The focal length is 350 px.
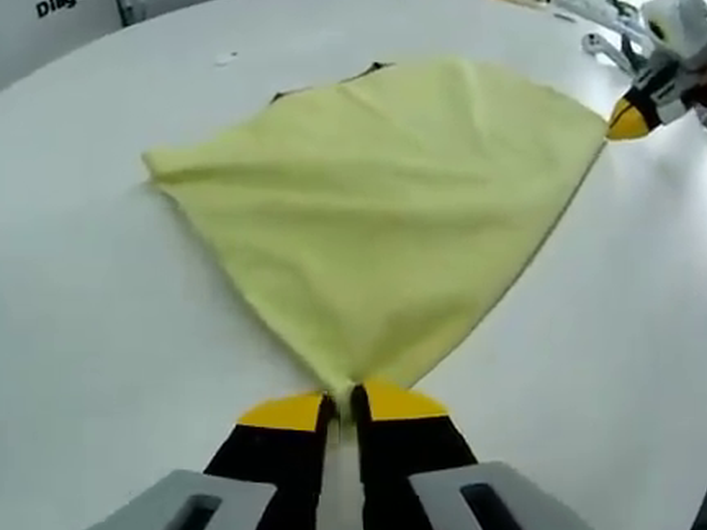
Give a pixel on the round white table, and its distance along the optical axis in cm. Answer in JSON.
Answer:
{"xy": [36, 332], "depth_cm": 12.8}

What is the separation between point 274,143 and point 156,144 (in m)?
0.11

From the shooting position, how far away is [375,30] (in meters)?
0.43

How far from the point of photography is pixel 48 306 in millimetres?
138

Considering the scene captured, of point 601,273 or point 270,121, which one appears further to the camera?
point 270,121

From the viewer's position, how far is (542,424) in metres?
0.12

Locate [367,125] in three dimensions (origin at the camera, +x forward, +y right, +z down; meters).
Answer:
(0.230, 0.011, -0.097)

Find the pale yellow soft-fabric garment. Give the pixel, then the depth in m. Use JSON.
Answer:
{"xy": [380, 210], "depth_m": 0.176}

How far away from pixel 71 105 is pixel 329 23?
408 mm

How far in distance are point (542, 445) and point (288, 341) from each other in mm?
117

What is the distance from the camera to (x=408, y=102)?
10.12 inches

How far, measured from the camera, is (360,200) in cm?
17.9

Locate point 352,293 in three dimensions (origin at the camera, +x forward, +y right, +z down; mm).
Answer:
(147, 0, 12)

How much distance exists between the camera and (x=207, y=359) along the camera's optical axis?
0.13 m

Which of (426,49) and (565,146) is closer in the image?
(565,146)

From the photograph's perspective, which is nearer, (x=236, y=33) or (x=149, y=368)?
(x=149, y=368)

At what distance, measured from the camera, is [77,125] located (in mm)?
261

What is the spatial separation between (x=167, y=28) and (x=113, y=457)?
2.449 feet

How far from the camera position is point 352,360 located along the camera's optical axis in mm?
131
